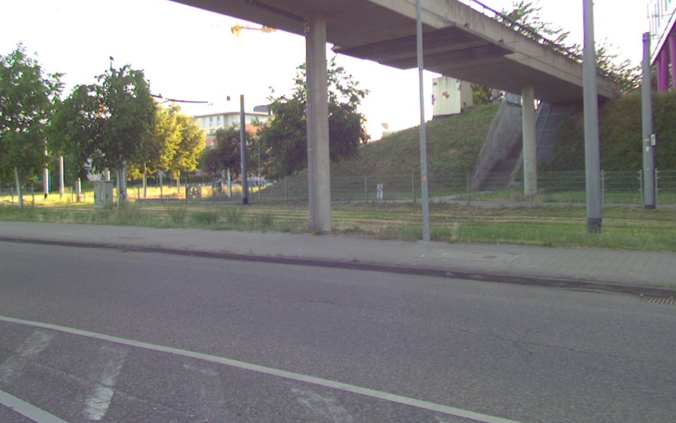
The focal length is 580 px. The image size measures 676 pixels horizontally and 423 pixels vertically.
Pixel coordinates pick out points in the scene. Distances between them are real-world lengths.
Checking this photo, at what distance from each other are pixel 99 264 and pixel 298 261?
3836 millimetres

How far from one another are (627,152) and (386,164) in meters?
15.3

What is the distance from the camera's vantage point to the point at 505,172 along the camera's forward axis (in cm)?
3936

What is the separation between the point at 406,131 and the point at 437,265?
3694 centimetres

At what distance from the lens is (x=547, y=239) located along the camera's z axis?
12.3m

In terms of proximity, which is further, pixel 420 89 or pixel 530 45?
pixel 530 45

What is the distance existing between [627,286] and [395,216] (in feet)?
50.1

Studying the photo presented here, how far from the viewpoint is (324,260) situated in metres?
11.0

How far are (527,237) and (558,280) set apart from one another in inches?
161

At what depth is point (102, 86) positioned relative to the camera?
2158cm

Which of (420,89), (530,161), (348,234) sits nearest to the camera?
(420,89)

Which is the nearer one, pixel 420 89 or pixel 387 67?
pixel 420 89

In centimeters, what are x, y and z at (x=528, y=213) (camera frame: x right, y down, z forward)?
(722, 2, 2315)

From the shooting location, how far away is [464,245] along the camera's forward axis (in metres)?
12.4

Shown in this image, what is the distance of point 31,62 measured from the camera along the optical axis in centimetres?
2638

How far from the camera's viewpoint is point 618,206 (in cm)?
2215

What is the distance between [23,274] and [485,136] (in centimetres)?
3542

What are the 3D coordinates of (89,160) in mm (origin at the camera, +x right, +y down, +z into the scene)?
(-10038, -2015, 22660)

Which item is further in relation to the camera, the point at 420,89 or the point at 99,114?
the point at 99,114

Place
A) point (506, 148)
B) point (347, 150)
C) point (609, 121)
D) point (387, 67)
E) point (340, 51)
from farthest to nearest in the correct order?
point (506, 148) > point (609, 121) > point (347, 150) > point (387, 67) > point (340, 51)

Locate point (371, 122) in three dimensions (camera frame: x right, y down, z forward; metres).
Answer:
(1.78, -4.71, 31.79)

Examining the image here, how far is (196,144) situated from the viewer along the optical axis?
57169 millimetres

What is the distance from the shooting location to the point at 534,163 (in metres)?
31.2
